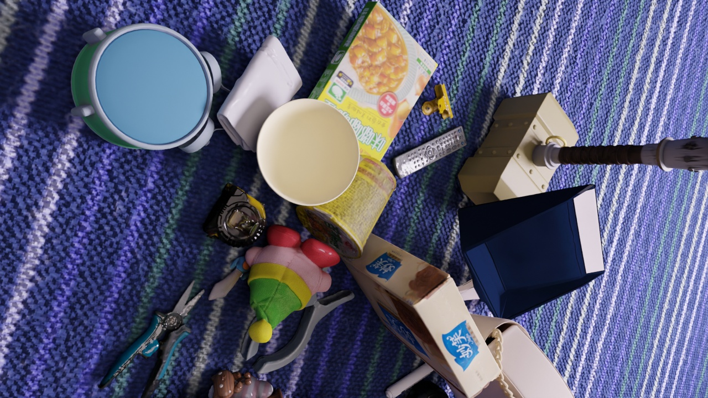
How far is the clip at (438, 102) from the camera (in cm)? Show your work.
Opposite edges: (443, 83), (443, 119)
Actual size ≈ 5.1 cm
Size in the image = 119 - 83 = 36 px
Focal length ≈ 510 px
Distance = focal length * actual size / size in the image = 510 * 5.1 / 36 = 72.2 cm
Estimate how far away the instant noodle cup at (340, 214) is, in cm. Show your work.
Opposite edges: (316, 239), (395, 177)
Actual size ≈ 12.6 cm
Size in the image = sqrt((395 - 316)^2 + (239 - 177)^2) = 100 px
Distance = focal length * actual size / size in the image = 510 * 12.6 / 100 = 64.3 cm
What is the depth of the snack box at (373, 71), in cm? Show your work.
Opposite edges: (423, 49), (360, 152)
Actual size ≈ 15.6 cm
Size in the image = sqrt((423 - 360)^2 + (152 - 49)^2) = 121 px
Distance = focal length * actual size / size in the image = 510 * 15.6 / 121 = 65.8 cm
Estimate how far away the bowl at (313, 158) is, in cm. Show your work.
Opposite edges: (307, 98), (307, 206)
Actual size ≈ 12.5 cm
Size in the image = 206 - 98 = 108 px
Distance = focal length * actual size / size in the image = 510 * 12.5 / 108 = 59.0 cm
